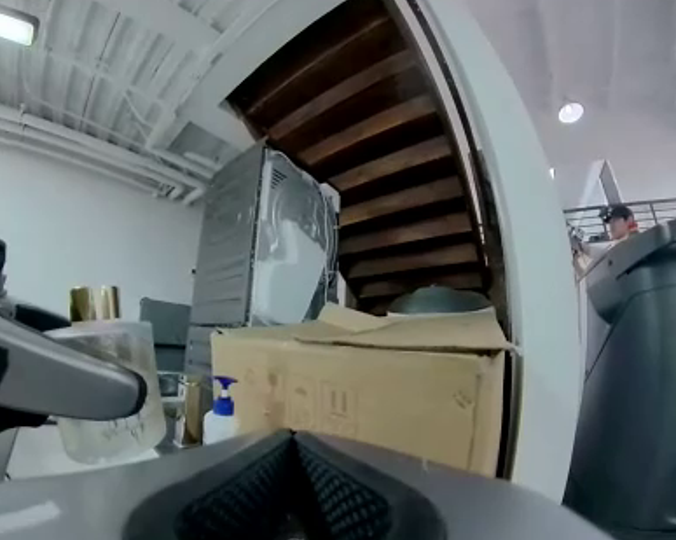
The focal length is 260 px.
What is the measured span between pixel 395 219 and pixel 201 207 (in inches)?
82.61

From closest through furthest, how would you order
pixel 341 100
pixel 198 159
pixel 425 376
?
pixel 425 376 < pixel 341 100 < pixel 198 159

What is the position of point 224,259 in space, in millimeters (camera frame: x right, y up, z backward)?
(-478, 52, -1058)

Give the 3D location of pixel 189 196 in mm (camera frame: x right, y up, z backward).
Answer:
(-1482, 787, -2418)

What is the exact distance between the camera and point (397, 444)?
0.257 m

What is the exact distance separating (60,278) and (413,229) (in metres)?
2.876

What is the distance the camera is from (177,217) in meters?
2.466

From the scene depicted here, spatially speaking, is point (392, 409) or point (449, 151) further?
point (449, 151)

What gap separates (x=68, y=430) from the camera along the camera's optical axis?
7.2 cm

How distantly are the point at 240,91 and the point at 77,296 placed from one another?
2.149 metres

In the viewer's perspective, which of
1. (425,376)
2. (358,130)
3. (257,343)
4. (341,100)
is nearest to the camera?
(425,376)

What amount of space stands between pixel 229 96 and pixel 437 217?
1.698 metres

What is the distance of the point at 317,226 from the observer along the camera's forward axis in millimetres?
1275

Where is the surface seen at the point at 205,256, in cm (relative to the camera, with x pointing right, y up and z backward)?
(-63.1, 7.9, -117.0)

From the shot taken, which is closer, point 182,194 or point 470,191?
point 470,191

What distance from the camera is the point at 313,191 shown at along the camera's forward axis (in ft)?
4.298

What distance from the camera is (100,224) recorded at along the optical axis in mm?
1820

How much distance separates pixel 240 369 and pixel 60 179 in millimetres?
2697

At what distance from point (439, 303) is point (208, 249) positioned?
108.5 centimetres

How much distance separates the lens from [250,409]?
1.297ft

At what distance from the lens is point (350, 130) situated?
5.563ft

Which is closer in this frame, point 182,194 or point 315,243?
point 315,243

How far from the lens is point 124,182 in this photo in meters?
2.043
